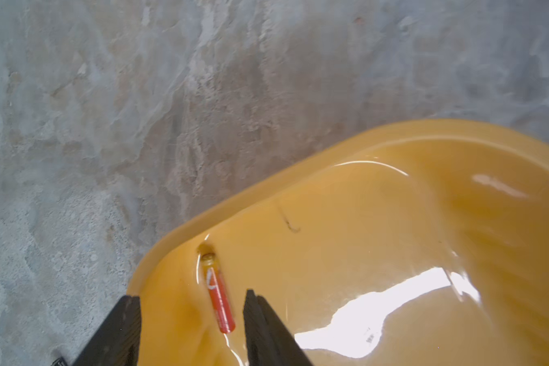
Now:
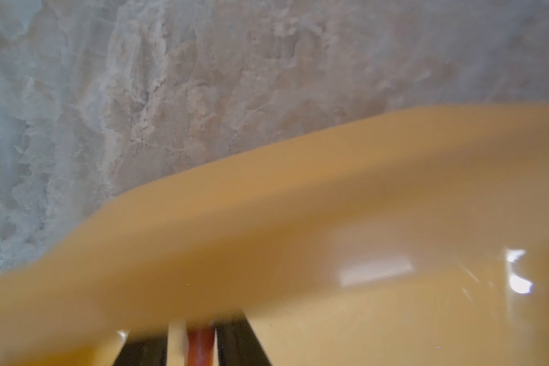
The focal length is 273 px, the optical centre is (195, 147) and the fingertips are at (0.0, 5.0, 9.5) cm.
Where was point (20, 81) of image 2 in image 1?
[138, 180]
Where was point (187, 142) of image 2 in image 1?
[220, 190]
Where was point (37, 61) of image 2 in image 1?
[144, 169]
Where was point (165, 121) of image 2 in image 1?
[207, 183]
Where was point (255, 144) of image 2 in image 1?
[253, 183]
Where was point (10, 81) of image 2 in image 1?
[133, 180]
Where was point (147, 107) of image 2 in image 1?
[197, 178]
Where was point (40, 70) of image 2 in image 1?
[146, 173]
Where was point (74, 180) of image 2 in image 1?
[168, 223]
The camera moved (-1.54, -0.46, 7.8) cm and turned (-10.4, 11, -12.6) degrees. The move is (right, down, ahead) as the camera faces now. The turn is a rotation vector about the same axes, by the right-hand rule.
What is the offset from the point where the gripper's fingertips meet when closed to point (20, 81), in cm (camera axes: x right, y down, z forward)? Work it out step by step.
In image 1: (138, 180)
Lens distortion: small
Without the rotation = (138, 180) rotated by (10.4, -11, 12.6) degrees = (80, 111)
Shift in x = 80 - 20 = 60 px
Pixels from centre = 80 - 195 = -115 px
Depth = (focal length × move right - pixels from centre × move ahead) / shift = (273 × (-1.54) - (-115) × 7.8) / 60 = (-420.42 - (-897)) / 60 = 476.58 / 60 = 7.9 cm
Right of the camera = (x - centre x) × depth / focal length = (20 - 195) × 7.9 / 273 = -5.1 cm
Down from the camera = (y - centre y) × depth / focal length = (81 - 147) × 7.9 / 273 = -1.9 cm
Offset = (right, down, depth) - fingertips = (-5.1, -1.9, 7.9) - (0.0, 5.0, 9.5) = (-5.1, -6.9, -1.6) cm
Would closing now pinch that exact spot? no
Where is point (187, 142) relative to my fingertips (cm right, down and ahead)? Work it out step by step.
In image 1: (220, 190)
Lens distortion: small, but non-square pixels can throw off triangulation
Estimated depth ≈ 7.9 cm
Right of the camera = (x - centre x) × depth / focal length = (187 - 195) × 7.9 / 273 = -0.2 cm
Down from the camera = (y - centre y) × depth / focal length = (142 - 147) × 7.9 / 273 = -0.1 cm
Offset = (right, down, depth) - fingertips = (-0.2, -0.1, 7.9) - (0.0, 5.0, 9.5) = (-0.2, -5.1, -1.6) cm
Would closing now pinch that exact spot? no
